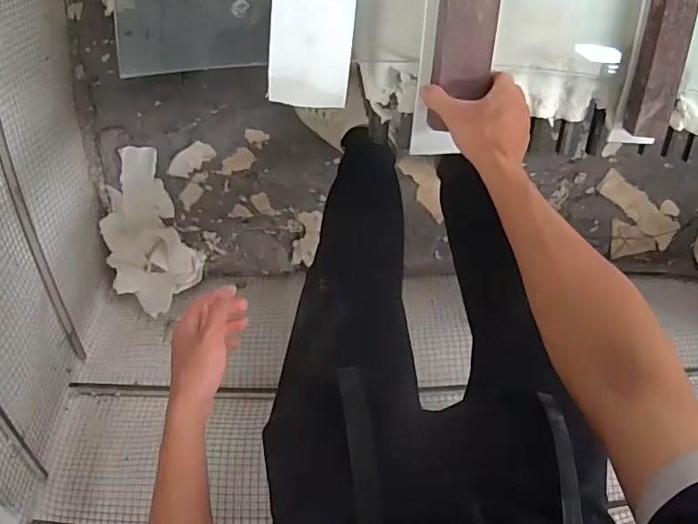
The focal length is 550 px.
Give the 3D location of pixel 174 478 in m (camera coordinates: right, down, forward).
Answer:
(-0.157, 0.186, 0.443)

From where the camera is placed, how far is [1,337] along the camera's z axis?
70.6 cm

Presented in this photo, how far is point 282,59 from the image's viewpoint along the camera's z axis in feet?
1.89

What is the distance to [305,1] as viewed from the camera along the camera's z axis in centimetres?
53.6

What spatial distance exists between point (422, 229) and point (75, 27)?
86.4cm

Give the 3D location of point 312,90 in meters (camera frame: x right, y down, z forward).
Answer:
(-0.043, -0.193, 0.601)

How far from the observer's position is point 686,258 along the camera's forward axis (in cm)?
128.9

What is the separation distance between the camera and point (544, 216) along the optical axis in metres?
0.46

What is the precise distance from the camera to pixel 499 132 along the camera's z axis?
52.5 cm

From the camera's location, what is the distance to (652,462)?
0.864 ft

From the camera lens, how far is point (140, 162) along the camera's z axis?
108.6cm

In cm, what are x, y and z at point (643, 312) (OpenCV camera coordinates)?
(21.2, 3.4, 35.9)

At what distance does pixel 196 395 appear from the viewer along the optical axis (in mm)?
501
